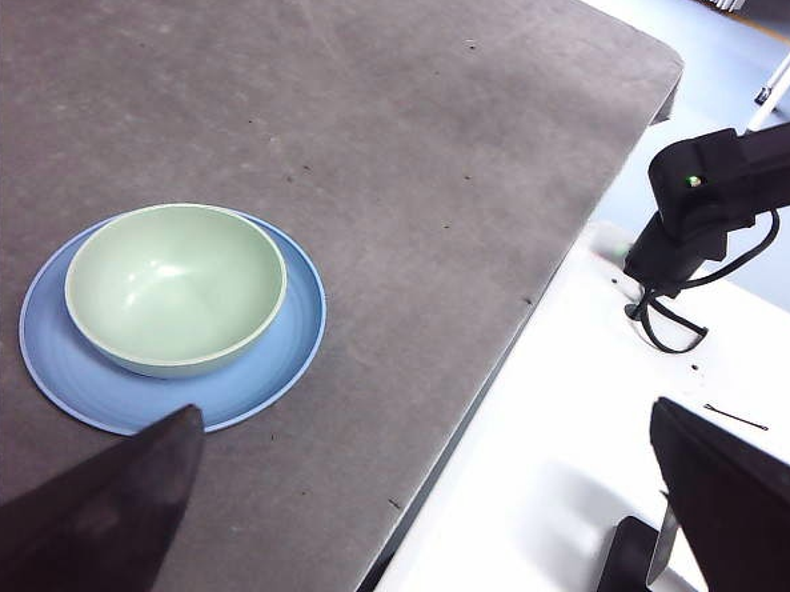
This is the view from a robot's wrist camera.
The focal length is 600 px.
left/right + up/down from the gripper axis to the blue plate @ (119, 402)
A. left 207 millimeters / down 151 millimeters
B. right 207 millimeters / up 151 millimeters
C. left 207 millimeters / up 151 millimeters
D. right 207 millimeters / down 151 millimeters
A
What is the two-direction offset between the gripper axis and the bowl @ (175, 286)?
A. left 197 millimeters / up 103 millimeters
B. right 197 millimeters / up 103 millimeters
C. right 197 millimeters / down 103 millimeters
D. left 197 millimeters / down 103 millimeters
D
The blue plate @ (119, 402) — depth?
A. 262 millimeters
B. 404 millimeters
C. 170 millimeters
B
